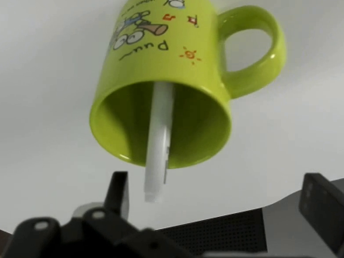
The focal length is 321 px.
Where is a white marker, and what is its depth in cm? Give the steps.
Pixel: (159, 143)
Opposite edges: (148, 141), (170, 143)
Size in the image = √((170 − 148)² + (143 − 141)²) = 22 px
Physical size ≈ 1.4 cm
Distance = focal length × physical size / size in the image = 321 × 1.4 / 22 = 20.4 cm
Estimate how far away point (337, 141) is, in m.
0.34
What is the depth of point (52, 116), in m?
0.34
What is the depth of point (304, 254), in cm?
72.9
